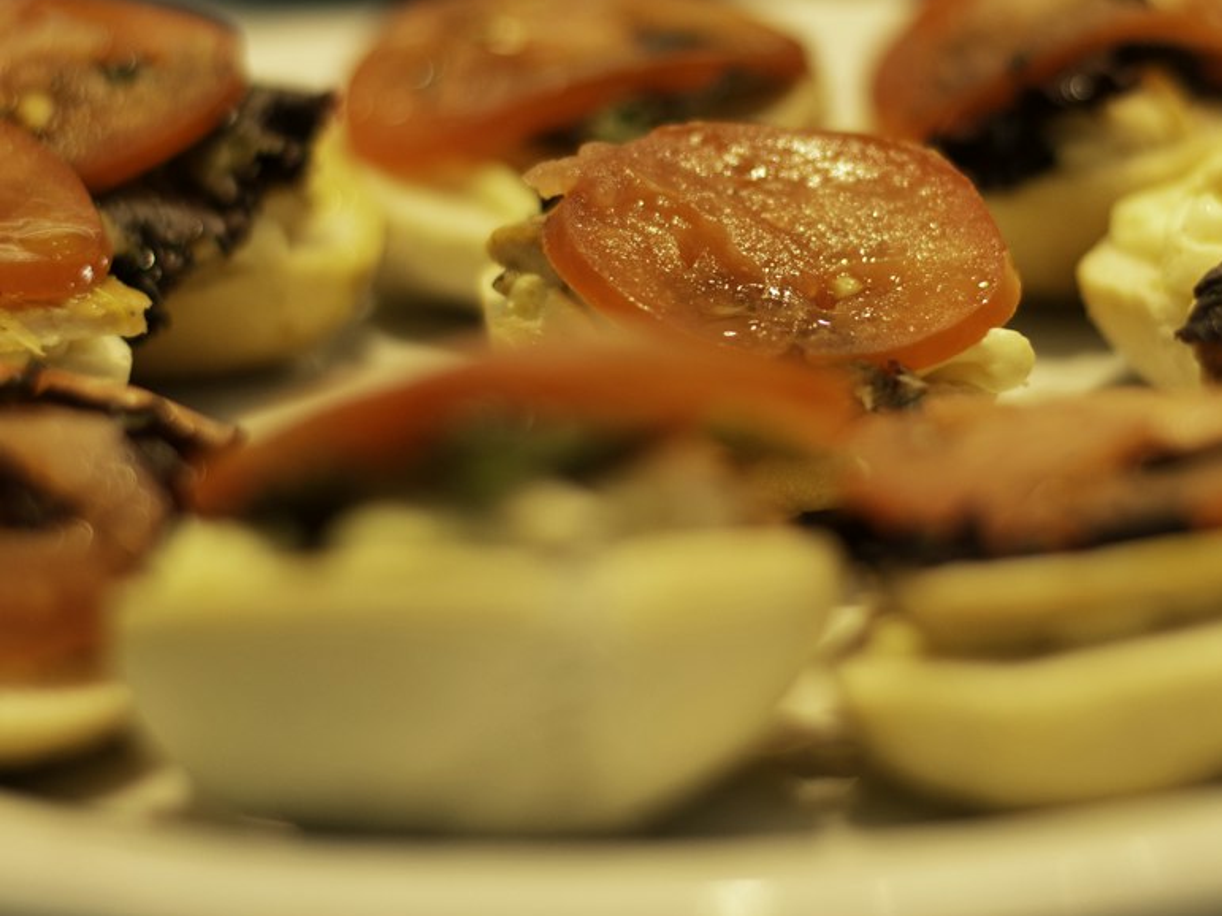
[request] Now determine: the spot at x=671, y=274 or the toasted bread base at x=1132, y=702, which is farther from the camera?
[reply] The spot at x=671, y=274 is farther.
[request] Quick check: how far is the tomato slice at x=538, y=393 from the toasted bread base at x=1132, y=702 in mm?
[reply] 56 mm
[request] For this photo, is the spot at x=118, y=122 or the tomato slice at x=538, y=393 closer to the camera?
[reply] Should be the tomato slice at x=538, y=393.
